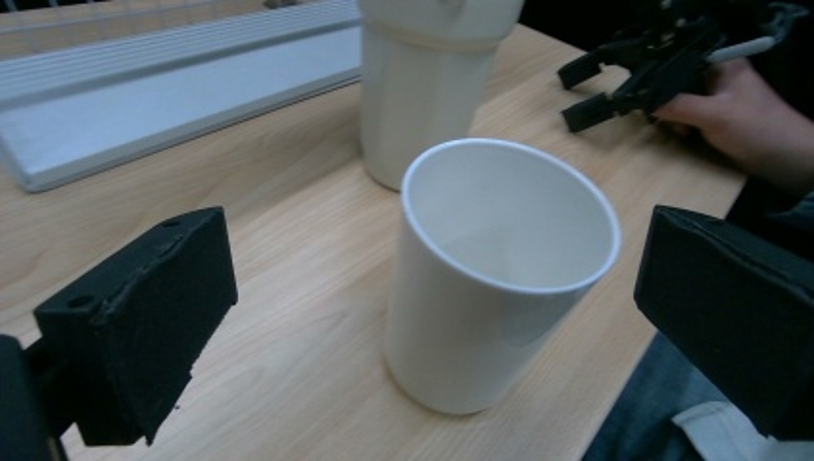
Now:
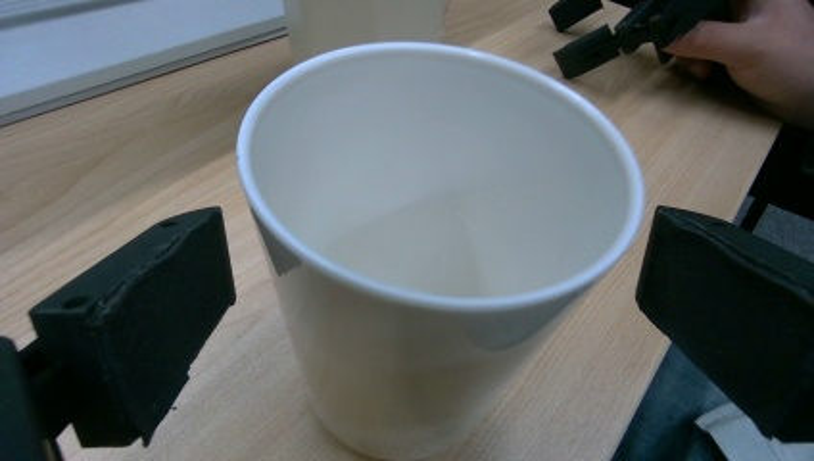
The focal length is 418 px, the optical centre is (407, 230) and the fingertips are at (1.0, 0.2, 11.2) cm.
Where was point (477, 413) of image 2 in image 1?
[506, 384]
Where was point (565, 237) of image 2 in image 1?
[573, 260]
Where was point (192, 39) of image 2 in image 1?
[272, 91]
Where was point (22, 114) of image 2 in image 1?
[147, 151]
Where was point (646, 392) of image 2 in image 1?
[629, 380]
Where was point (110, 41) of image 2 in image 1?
[209, 92]
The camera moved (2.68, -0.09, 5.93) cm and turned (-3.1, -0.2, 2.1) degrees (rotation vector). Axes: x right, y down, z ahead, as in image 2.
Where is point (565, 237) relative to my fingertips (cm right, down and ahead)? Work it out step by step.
Match in image 1: (573, 260)
Lens distortion: small, but the shift is too small to rely on once the turn is undone
Depth ≈ 9.4 cm
Right of the camera = (x - centre x) · depth / focal length = (565 - 407) · 9.4 / 418 = 3.6 cm
Down from the camera = (y - centre y) · depth / focal length = (237 - 230) · 9.4 / 418 = 0.2 cm
From the fingertips = (right, down, depth) - fingertips = (3.6, 0.2, 9.4) - (1.0, 0.2, 11.2) = (2.6, 0.0, -1.8) cm
Between the fingers? maybe
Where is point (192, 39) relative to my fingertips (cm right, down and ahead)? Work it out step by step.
Match in image 1: (272, 91)
Lens distortion: small
Corrected for the turn = (272, 91) rotated by (3.1, 0.2, -2.1) degrees = (265, 71)
Parallax in x = 265 - 192 = 73 px
Pixels from centre = 265 - 407 = -142 px
Depth = (focal length · move right - pixels from centre · move ahead) / parallax = (418 · 2.68 - (-142) · 5.93) / 73 = (1120.24 - (-842.06)) / 73 = 1962.3 / 73 = 26.9 cm
Right of the camera ≈ -14.0 cm
Down from the camera ≈ -12.4 cm
From the fingertips = (right, down, depth) - fingertips = (-14.0, -12.4, 26.9) - (1.0, 0.2, 11.2) = (-15.0, -12.6, 15.7) cm
Between the fingers? no
